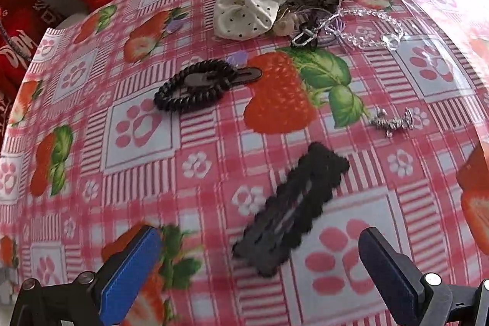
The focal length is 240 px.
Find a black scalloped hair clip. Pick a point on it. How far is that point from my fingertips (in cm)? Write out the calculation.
Where the fingertips would meet: at (258, 221), depth ~ 13.1 cm
Black scalloped hair clip: at (289, 213), depth ~ 12.3 cm
Ahead = object depth - fingertip depth = 12.3 - 13.1 = -0.8 cm
Right of the fingertips ~ 1.6 cm
Down from the fingertips ~ -0.6 cm
Total distance = sqrt(ahead**2 + right**2 + down**2) = sqrt((-0.8)**2 + 1.6**2 + (-0.6)**2) = 1.9 cm
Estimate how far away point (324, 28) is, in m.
0.170
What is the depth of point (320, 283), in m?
0.113
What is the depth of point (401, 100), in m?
0.145
